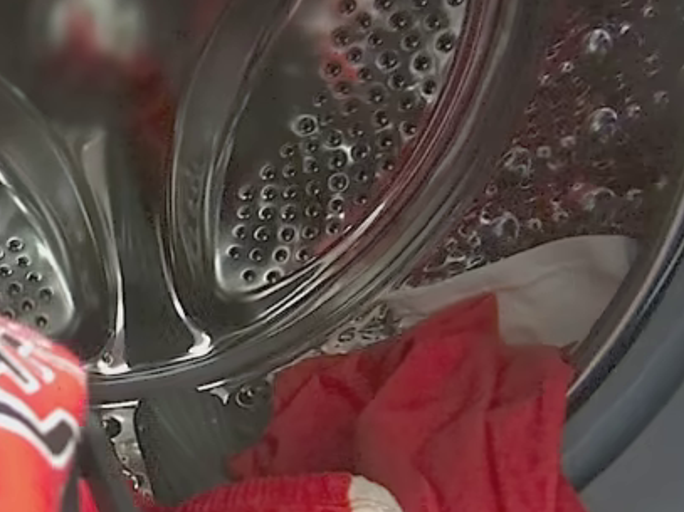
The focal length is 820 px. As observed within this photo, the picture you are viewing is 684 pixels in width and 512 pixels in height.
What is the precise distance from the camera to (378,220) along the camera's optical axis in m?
0.541

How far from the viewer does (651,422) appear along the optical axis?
26.8 cm

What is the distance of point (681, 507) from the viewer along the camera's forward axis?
242 mm

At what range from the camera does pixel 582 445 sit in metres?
0.288

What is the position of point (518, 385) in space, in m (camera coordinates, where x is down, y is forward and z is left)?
(0.045, 0.313, -0.058)

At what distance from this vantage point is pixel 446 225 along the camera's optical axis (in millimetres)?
538

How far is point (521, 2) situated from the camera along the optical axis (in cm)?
49.4

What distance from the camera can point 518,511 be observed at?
271 millimetres

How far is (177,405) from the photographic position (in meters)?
0.518

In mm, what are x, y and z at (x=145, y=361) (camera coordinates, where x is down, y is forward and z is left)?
(69, 535, 124)

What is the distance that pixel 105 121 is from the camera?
46.1 cm

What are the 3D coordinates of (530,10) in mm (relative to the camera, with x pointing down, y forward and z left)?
(-126, 495, -92)
